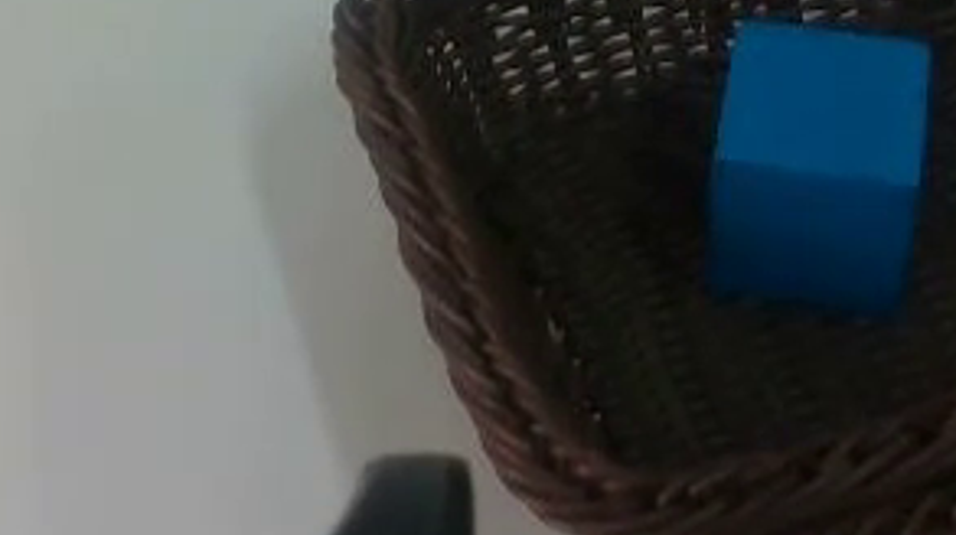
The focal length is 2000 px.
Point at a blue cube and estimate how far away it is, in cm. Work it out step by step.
Position in the image: (823, 125)
Endpoints: (798, 300), (837, 29)
Size in pixels = √((837 − 798)² + (300 − 29)²) = 274 px
True size ≈ 6.9 cm
Distance = focal length × true size ÷ size in pixels = 2000 × 6.9 ÷ 274 = 50.4 cm
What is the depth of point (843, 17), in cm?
56.9
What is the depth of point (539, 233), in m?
0.526
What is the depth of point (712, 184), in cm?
48.0
